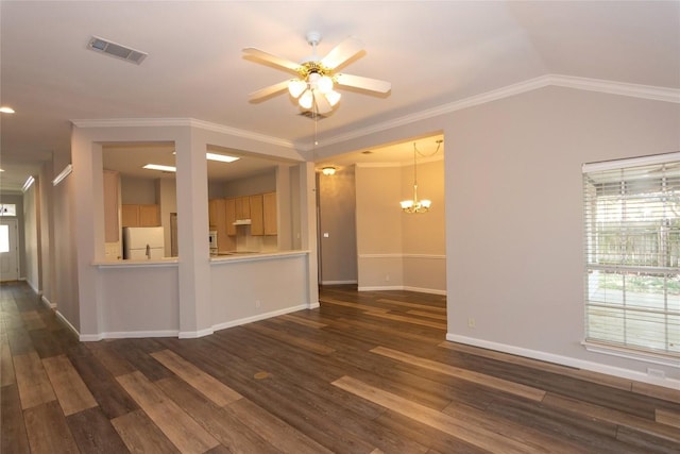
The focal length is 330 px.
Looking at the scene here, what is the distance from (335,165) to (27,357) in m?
5.94

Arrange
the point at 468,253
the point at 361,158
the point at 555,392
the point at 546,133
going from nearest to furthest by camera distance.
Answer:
the point at 555,392 → the point at 546,133 → the point at 468,253 → the point at 361,158

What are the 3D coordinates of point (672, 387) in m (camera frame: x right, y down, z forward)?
(2.75, 1.33, 2.74)

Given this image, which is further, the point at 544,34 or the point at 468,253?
the point at 468,253

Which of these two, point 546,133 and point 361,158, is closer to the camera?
point 546,133

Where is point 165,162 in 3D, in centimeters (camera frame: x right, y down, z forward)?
(-344, -128, 652)

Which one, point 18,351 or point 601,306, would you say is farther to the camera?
point 18,351

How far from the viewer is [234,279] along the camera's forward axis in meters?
4.89

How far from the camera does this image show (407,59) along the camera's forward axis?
9.27ft

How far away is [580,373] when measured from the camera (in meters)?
3.06

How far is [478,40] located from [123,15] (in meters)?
2.51

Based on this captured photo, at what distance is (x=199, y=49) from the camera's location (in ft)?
8.55

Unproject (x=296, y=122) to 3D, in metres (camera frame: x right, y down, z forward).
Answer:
(-0.59, -1.44, 4.57)

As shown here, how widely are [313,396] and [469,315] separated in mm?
2096

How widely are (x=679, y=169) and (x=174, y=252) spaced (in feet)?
30.3

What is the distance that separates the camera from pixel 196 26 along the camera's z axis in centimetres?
230

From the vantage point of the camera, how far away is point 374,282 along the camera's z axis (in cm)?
741

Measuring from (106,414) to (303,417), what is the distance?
5.07 ft

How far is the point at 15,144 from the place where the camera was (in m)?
4.99

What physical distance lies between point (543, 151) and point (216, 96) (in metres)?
3.45

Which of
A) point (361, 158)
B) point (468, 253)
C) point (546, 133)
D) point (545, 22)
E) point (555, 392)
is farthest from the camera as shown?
point (361, 158)

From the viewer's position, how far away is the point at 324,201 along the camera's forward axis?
8.47 meters

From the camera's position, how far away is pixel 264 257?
5.28m
